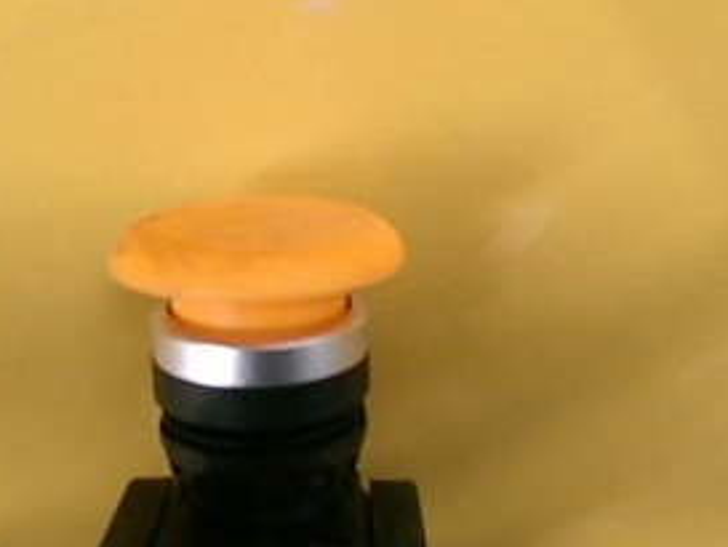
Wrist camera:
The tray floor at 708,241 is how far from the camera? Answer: 0.169 m
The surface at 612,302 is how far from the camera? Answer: 0.171 m
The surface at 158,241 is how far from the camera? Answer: 0.131 m
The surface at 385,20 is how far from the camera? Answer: 0.157 m
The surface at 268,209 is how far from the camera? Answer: 0.145 m
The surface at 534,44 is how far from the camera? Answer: 0.159 m
